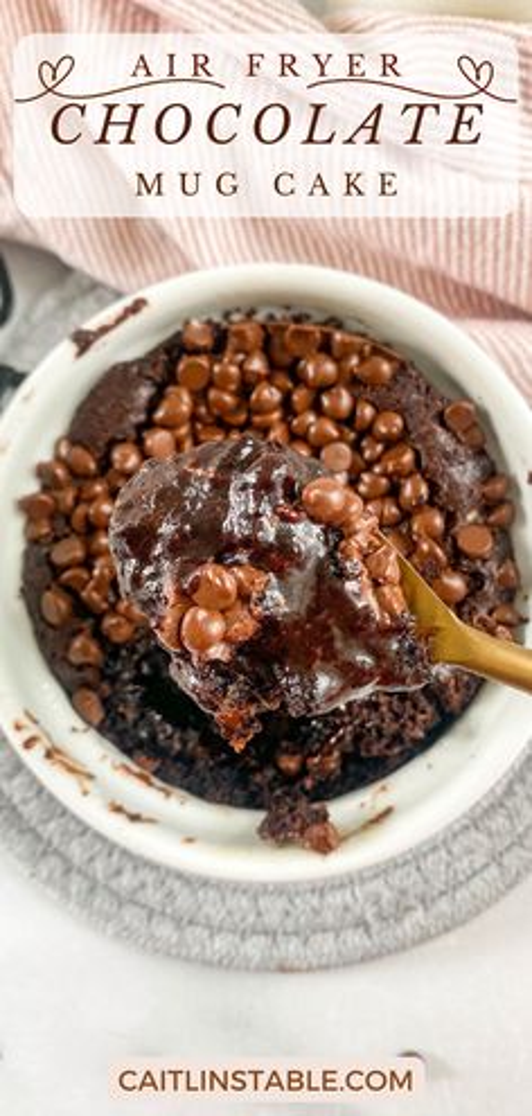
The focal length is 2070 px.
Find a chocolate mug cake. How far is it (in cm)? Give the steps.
Pixel: (352, 449)
Opposite edges: (181, 783), (343, 332)
Size in the image = √((343 − 181)² + (783 − 332)²) = 479 px
Physical size ≈ 8.6 cm
Distance from the camera = focal length × physical size ÷ size in the image = 2070 × 8.6 ÷ 479 = 37.2 cm
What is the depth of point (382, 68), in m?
0.378
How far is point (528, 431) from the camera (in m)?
0.363
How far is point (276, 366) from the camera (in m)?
0.376
